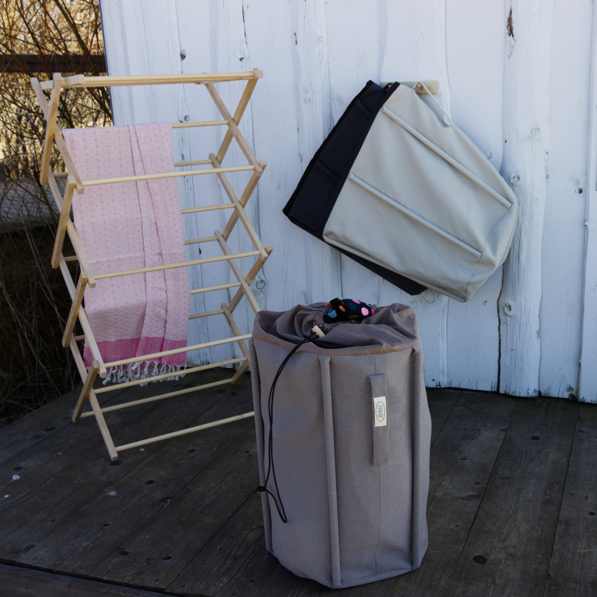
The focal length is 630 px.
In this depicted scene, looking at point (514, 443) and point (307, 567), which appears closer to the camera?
point (307, 567)

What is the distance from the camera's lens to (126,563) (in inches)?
64.4

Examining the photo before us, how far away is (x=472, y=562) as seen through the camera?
1561 mm

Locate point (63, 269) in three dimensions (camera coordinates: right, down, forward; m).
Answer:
(-0.81, -0.10, 2.16)

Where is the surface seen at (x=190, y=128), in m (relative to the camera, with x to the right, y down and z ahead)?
(-0.45, -0.71, 2.63)

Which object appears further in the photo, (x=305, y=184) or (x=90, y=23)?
(x=90, y=23)

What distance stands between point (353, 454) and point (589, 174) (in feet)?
4.50

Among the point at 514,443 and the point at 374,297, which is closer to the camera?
the point at 514,443

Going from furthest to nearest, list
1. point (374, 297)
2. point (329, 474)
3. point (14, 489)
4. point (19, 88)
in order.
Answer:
point (19, 88), point (374, 297), point (14, 489), point (329, 474)

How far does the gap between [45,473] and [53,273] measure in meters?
1.22

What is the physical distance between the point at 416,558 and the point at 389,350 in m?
0.55

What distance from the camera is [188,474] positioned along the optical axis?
6.73 feet

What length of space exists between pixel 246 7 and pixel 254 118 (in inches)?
16.2

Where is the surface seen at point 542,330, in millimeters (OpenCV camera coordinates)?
(913, 119, 2352)

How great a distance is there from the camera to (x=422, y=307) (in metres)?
2.48

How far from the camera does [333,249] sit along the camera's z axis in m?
2.52

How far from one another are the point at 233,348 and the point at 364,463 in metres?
1.50

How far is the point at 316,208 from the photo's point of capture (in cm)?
232

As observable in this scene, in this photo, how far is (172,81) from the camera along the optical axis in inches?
75.4

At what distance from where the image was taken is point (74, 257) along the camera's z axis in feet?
7.27

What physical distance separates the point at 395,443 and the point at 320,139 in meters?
1.39

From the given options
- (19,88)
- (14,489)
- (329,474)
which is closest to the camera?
(329,474)

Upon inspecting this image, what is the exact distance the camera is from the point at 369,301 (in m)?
2.57
